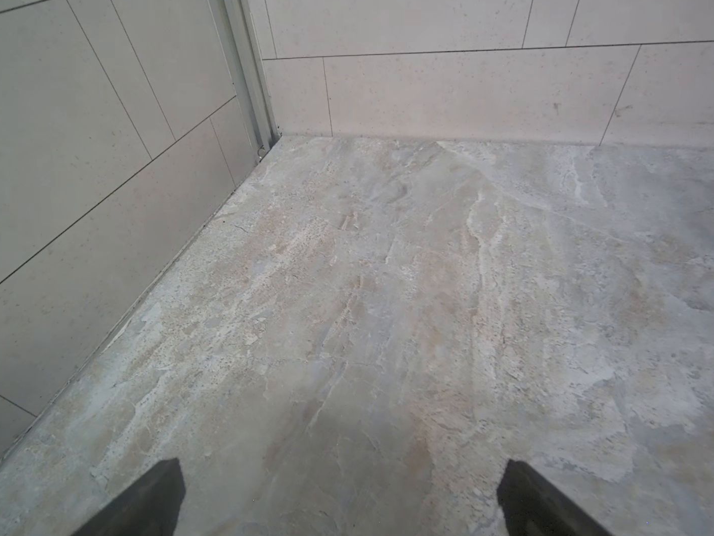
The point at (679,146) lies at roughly 35.1 cm from the camera.
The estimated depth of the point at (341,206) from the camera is 32.0 cm.
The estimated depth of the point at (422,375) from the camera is 19.8 cm.
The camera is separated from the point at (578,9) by 32.5 cm.
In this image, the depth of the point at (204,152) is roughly 37.7 cm.
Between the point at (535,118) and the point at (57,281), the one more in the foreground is the point at (57,281).
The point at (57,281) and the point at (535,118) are 46.8 cm apart.
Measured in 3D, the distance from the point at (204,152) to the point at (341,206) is 18.0 cm.
